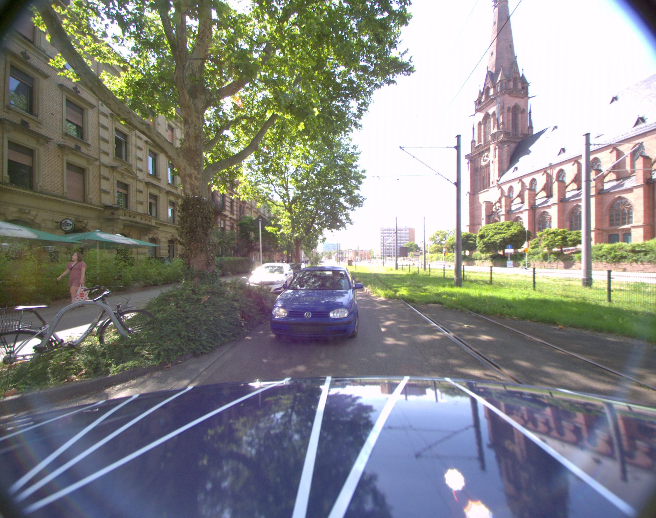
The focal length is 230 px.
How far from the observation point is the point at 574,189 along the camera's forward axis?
142 ft

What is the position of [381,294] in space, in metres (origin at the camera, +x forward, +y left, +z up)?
(10.56, -2.38, -1.51)

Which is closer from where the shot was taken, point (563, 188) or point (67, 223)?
point (67, 223)

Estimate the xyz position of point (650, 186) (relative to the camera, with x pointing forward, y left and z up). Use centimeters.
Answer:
(3205, -4475, 1048)

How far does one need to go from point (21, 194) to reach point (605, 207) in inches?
2534

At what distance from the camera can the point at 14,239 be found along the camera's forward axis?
7844 millimetres

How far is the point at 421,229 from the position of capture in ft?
107

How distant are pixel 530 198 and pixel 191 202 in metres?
61.6

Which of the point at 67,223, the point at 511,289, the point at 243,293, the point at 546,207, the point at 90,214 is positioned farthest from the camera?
the point at 546,207

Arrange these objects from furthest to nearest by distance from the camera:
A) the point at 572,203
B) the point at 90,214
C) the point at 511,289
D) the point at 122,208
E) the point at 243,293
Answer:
the point at 572,203, the point at 122,208, the point at 90,214, the point at 511,289, the point at 243,293

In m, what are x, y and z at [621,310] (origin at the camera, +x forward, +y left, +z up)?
(6.73, -8.55, -1.42)

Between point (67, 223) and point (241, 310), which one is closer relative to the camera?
point (241, 310)

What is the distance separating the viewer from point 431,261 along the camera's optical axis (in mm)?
61351

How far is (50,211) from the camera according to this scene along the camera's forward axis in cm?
1262

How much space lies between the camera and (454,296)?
9149 mm

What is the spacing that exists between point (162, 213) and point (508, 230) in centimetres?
4860

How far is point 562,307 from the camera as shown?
23.3ft

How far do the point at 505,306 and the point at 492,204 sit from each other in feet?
208

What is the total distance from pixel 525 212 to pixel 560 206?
5761 mm

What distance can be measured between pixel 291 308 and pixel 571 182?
202ft

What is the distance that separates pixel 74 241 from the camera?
10.5 m

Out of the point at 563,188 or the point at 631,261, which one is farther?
the point at 563,188

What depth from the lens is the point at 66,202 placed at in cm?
1316
